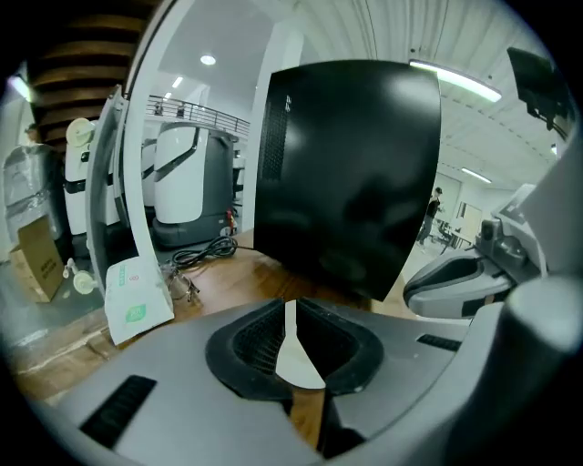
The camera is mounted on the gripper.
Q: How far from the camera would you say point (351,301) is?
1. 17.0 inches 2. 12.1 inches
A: 2.
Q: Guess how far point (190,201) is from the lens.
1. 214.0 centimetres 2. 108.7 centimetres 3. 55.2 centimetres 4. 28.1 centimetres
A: 2.
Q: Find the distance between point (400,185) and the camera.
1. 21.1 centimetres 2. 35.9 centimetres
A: 1.
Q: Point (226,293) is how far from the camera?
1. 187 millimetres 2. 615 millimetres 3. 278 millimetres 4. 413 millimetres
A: 3.
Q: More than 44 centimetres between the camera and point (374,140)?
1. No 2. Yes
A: 1.
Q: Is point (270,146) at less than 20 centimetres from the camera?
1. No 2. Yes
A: 1.
